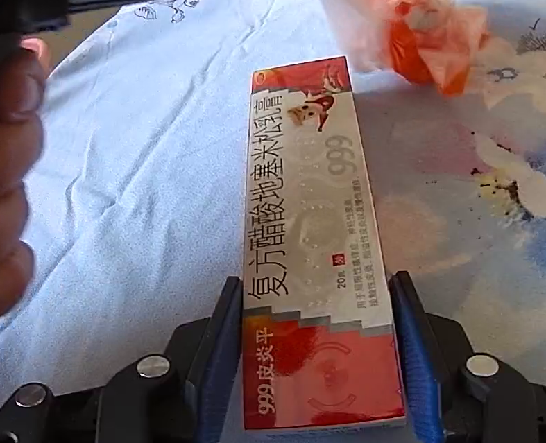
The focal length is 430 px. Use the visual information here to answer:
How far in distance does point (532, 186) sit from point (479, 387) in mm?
93

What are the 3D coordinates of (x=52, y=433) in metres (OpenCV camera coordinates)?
(-0.043, 0.042, 0.067)

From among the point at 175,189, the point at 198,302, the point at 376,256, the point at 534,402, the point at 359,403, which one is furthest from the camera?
the point at 175,189

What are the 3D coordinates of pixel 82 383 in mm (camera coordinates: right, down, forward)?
(-74, 63, 145)

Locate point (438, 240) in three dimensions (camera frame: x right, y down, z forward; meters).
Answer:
(0.054, 0.007, 0.135)

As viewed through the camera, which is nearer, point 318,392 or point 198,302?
point 318,392

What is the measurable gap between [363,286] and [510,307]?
49mm

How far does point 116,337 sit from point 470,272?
0.421ft

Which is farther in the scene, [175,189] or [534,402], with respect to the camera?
[175,189]

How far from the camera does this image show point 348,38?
0.159 meters

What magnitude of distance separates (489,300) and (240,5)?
0.231 meters

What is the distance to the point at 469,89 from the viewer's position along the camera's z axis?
16.4 cm

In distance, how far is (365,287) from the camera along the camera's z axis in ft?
0.360

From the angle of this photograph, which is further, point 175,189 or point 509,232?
point 175,189

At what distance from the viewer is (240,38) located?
0.236 metres

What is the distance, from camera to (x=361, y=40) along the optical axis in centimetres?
15.6

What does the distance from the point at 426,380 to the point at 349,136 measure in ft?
0.283

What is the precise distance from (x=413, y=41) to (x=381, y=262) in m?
0.090

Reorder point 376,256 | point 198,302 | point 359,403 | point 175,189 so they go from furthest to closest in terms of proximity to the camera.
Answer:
point 175,189, point 198,302, point 376,256, point 359,403

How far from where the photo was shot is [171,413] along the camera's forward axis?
75mm

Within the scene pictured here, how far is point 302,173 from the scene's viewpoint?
0.136m

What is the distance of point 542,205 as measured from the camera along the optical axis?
12.7 cm

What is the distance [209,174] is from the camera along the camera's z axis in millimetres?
183
